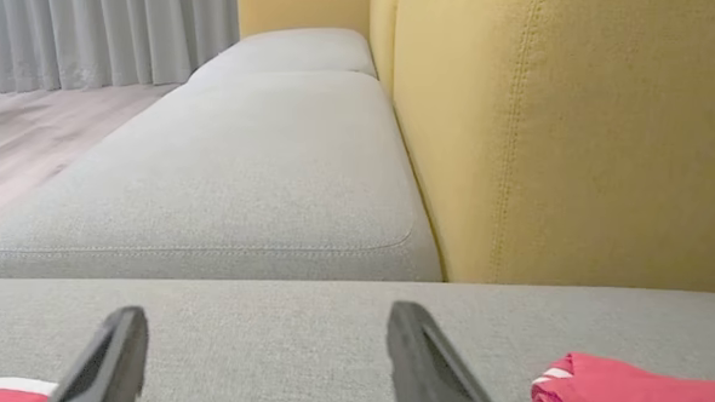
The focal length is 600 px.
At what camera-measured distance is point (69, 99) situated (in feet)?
11.165

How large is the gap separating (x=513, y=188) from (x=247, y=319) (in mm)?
291

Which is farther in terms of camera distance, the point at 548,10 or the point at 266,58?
the point at 266,58

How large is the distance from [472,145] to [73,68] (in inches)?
150.09

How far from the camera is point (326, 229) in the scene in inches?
26.02

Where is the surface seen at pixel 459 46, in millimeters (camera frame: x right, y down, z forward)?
(109, -168, 709)

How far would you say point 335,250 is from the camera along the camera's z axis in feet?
2.105

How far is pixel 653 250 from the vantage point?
22.70 inches

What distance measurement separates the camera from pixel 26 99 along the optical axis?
3.459 meters

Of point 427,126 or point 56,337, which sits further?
point 427,126

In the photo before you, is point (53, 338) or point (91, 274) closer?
point (53, 338)

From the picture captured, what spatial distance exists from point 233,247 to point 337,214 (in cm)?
12.7

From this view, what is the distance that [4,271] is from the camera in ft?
2.051

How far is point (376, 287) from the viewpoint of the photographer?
486 millimetres

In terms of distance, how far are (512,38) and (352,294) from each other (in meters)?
0.264

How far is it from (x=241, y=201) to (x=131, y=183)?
0.162m

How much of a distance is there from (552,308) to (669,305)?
0.090m

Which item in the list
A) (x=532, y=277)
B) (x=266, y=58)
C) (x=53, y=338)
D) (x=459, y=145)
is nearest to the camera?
(x=53, y=338)

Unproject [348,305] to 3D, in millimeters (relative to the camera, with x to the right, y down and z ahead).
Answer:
(-7, 78, 442)

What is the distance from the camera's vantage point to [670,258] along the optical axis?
22.86 inches

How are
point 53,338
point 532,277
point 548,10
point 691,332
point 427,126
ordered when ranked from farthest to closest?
point 427,126, point 532,277, point 548,10, point 691,332, point 53,338

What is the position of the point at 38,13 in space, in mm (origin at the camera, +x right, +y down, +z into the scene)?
(-2016, -1199, 3658)

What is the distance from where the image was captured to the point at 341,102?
1204 mm
